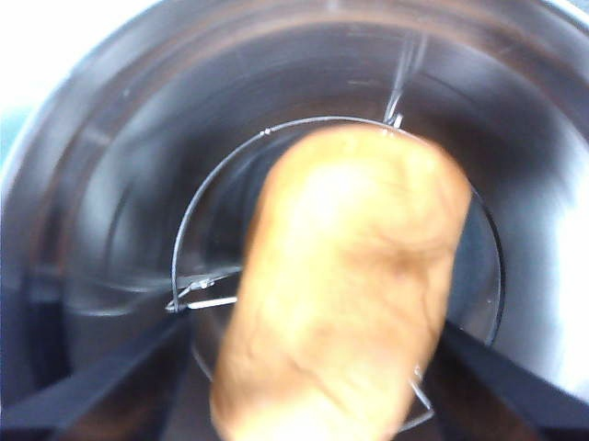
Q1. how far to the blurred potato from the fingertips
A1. 3.7 cm

